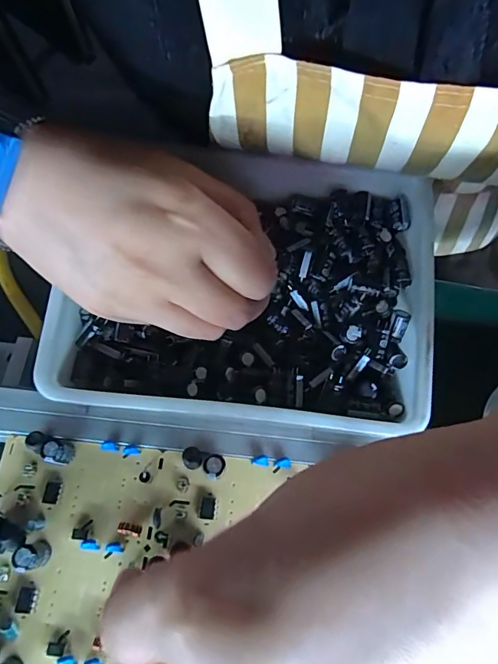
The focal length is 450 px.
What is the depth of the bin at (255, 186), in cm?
25.0
